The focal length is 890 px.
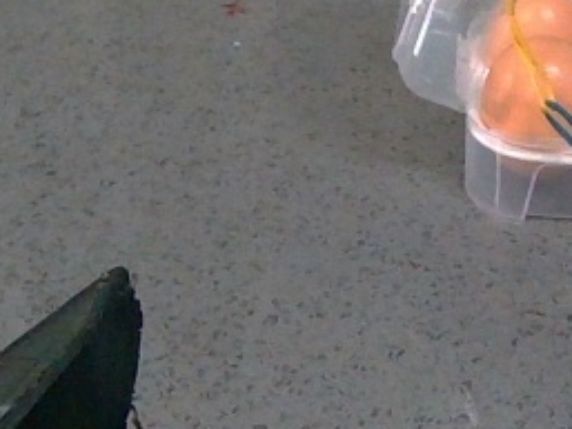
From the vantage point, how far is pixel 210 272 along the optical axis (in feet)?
1.001

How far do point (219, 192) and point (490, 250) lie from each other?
103 millimetres

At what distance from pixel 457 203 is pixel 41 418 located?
25.9cm

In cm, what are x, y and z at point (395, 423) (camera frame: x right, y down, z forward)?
(3.1, 5.8, 25.2)

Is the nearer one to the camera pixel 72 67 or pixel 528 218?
pixel 528 218

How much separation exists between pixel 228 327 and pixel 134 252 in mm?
50

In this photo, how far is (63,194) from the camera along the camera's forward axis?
342 millimetres

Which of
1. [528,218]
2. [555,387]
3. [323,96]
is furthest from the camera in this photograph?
[323,96]

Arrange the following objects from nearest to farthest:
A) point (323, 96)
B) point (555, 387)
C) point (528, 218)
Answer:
point (555, 387) → point (528, 218) → point (323, 96)

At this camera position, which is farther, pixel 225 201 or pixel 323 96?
pixel 323 96

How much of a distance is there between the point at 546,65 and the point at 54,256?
0.178 meters

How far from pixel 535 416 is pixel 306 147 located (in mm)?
151

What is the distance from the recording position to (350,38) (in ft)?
1.416

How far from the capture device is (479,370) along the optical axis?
26.5cm

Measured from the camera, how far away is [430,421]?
0.252 m

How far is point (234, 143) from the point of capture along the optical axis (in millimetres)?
365

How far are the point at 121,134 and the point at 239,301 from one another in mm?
112

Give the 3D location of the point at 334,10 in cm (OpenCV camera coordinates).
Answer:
(2.6, -10.7, 45.9)

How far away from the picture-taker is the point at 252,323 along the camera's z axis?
0.937 feet

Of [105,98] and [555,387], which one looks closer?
[555,387]

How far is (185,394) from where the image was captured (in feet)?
0.871

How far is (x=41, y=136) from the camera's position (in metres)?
0.373

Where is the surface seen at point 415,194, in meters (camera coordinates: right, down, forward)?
(0.049, -0.008, 0.333)
